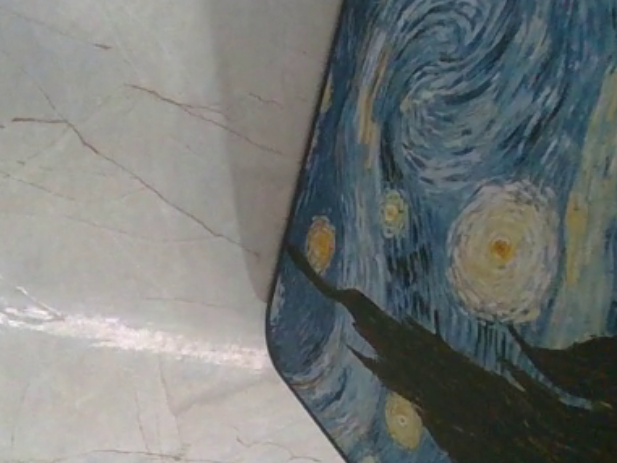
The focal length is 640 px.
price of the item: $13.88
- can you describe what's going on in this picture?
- a flat item with a dark edge and a swirly blue and yellow painting on it, in the style of van gogh's starry night, takes up the right side. it's on a pale, marble-look surface with thin brownish veins. there's a shadow beside it and a bright shiny streak on the surface at the lower left.
- Can you tell if the Starry Night box seen at (567, 220) is more than 50mm away from the camera?
- yes
- How much distance separates the camera from the spot at (357, 57) in millimeters?
- 143mm
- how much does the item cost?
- $13.88
- Roughly how much farther back than the spot at (476, 447) is the spot at (266, 10) in millimeters?
- 40mm
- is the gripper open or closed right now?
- can't tell, no gripper in view
